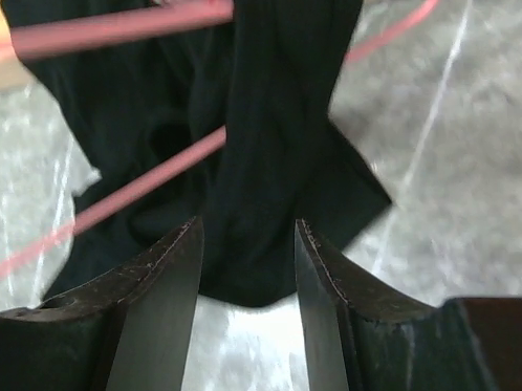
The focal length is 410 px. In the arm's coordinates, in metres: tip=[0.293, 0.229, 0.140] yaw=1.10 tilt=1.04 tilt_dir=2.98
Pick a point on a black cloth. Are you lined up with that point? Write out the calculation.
Black cloth: at (138, 101)
Spot straight below the gripper: (336, 223)
Error right in the picture ≈ -0.149 m
Error up in the picture ≈ 0.089 m
Picture right, in the arm's axes = (cos(yaw), sin(yaw)) = (cos(1.10), sin(1.10)) = (0.454, 0.891)
Picture up, in the arm's axes = (-sin(yaw), cos(yaw)) = (-0.891, 0.454)
Move = error right × picture right + error up × picture up = -0.149 × (0.454, 0.891) + 0.089 × (-0.891, 0.454) = (-0.147, -0.092) m
New position = tip + move = (0.293, 0.229) + (-0.147, -0.092) = (0.146, 0.137) m
Distance to move = √((-0.147)² + (-0.092)²) = 0.173 m
Lined up (within 0.02 m)? 0.173 ≥ 0.02, so no
